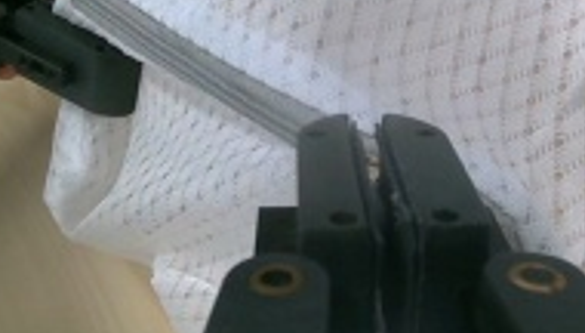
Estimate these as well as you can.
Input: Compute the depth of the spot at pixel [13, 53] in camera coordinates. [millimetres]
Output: 175 millimetres
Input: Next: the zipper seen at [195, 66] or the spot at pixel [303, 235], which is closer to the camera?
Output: the spot at pixel [303, 235]
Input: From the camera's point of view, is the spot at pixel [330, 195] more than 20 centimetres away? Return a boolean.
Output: false
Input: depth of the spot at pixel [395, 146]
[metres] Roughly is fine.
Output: 0.10 metres
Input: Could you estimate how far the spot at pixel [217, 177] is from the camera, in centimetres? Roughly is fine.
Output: 17 centimetres
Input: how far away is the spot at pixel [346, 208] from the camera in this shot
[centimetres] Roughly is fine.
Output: 8 centimetres
